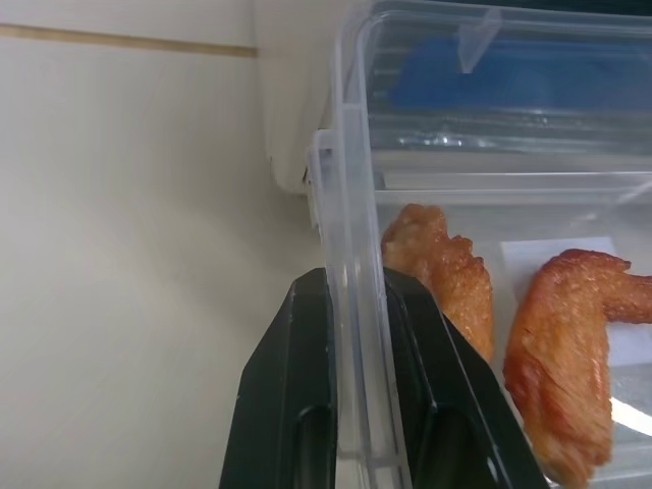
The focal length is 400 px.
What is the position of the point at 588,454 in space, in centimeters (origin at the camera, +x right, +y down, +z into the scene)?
(6.7, 5.4, 10.1)

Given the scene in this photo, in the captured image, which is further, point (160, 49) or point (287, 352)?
point (160, 49)

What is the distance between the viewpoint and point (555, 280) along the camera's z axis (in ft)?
0.406

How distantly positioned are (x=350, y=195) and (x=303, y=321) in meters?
0.031

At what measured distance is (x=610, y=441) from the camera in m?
0.102

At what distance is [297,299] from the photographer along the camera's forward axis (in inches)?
2.99

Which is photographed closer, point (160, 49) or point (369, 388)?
point (369, 388)

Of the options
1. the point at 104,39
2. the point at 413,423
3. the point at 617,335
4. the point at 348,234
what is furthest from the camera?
the point at 104,39

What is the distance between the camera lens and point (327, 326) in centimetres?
7.0

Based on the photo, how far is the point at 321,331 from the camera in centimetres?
6.9

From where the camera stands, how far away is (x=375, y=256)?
8.3 centimetres

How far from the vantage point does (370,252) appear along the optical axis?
3.26 inches

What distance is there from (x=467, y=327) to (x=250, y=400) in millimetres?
67

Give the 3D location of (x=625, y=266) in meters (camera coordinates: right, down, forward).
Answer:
(0.097, 0.007, 0.129)

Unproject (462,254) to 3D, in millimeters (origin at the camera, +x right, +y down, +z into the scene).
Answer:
(39, 2, 115)

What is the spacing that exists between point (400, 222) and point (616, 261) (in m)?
0.073

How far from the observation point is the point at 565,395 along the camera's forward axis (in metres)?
0.104

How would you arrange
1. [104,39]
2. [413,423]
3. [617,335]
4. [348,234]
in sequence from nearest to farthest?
[413,423]
[348,234]
[617,335]
[104,39]

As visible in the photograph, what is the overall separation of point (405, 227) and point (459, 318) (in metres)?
0.031

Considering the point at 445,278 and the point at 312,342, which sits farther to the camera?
the point at 445,278

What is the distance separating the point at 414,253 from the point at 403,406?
55mm

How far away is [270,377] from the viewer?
0.204ft

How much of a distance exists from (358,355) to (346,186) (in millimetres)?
35
